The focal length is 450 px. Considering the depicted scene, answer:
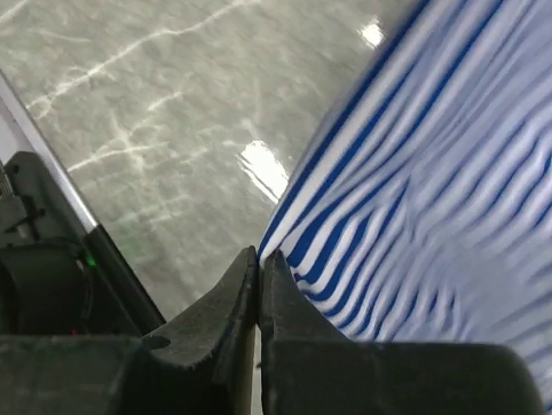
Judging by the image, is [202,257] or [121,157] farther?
[121,157]

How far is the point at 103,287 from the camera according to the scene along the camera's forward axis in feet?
0.99

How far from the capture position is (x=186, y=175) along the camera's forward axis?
288 mm

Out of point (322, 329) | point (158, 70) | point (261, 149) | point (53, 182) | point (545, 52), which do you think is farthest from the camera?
point (53, 182)

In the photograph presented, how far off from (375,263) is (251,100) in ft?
0.39

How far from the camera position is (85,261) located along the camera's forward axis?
0.31 m

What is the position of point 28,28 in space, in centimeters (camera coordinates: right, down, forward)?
(-18.6, -13.4, 33.3)

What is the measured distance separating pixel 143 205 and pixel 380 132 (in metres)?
0.16

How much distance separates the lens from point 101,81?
1.018ft

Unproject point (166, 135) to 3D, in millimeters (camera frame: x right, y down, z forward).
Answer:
(-71, -47, 293)

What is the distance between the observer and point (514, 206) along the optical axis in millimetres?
225

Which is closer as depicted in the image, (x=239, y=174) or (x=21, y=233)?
(x=239, y=174)

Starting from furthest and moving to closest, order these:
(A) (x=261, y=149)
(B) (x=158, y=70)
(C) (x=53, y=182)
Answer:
(C) (x=53, y=182)
(B) (x=158, y=70)
(A) (x=261, y=149)

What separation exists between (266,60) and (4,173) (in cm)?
21.5

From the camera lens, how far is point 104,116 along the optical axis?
0.31 metres

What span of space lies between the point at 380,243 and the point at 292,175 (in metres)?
0.06

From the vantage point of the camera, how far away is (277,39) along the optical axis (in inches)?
10.43

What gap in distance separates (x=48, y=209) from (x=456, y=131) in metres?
0.27

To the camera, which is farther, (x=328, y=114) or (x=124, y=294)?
(x=124, y=294)

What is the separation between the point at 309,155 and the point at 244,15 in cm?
9.7

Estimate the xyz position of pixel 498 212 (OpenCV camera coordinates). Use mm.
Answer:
(113, 3, 227)

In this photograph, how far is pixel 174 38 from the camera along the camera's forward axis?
28.9 centimetres

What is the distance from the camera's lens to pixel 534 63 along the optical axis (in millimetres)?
219
